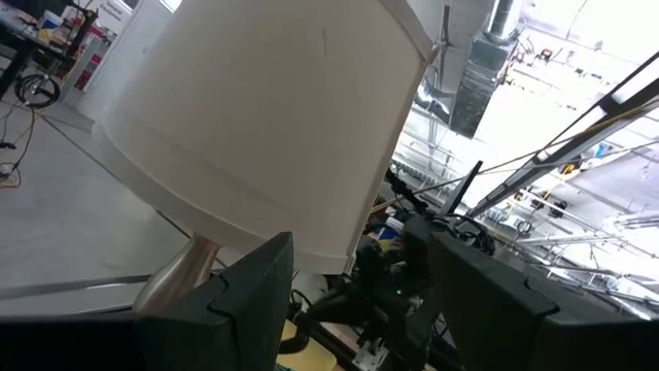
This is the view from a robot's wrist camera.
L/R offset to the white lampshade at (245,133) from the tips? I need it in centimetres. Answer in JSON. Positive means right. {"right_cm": -6.5}
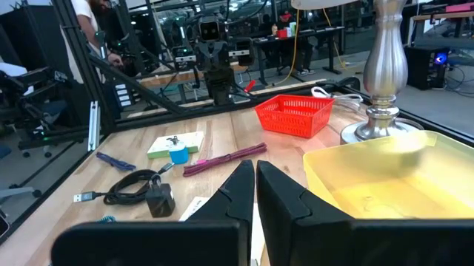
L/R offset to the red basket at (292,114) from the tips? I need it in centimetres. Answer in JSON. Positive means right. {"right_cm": 10.7}
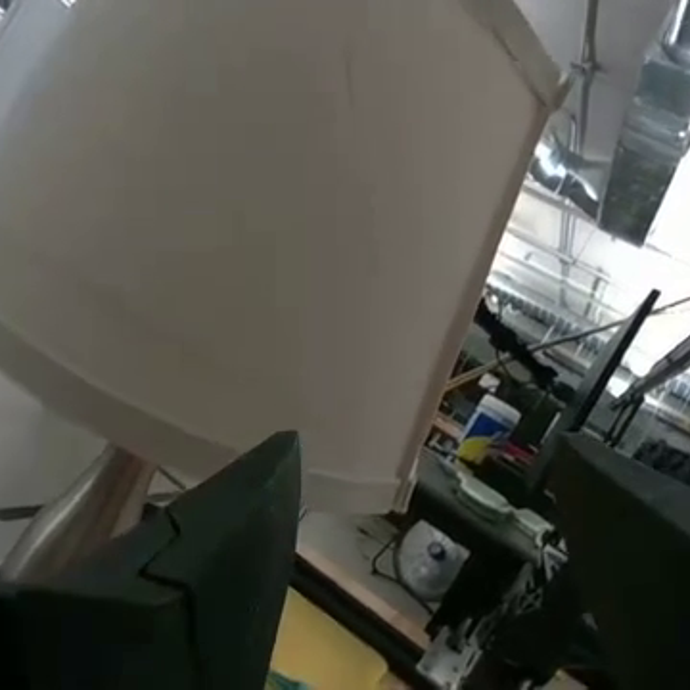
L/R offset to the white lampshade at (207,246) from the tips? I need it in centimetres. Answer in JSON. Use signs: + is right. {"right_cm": -6.5}
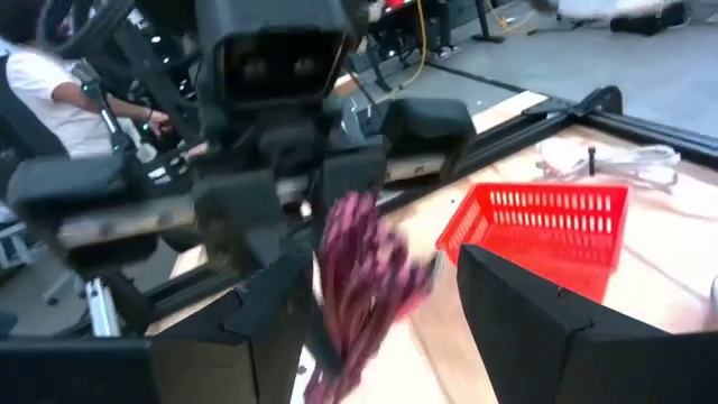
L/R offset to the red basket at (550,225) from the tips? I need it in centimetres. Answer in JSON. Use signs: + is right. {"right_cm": 19.6}
